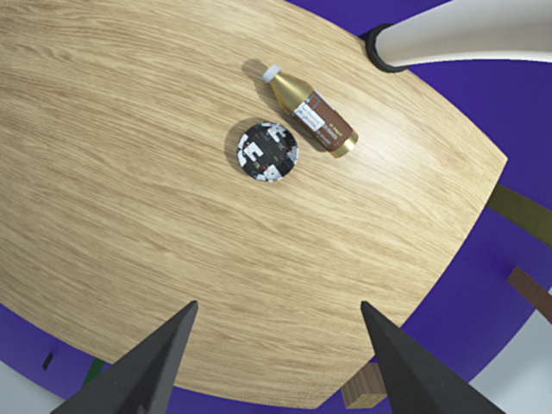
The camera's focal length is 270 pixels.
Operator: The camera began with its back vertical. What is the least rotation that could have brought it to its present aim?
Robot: 67°
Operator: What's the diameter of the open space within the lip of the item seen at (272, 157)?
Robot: 94 millimetres
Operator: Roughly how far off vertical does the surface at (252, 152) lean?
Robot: 88°
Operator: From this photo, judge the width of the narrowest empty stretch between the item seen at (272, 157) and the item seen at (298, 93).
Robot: 18 millimetres
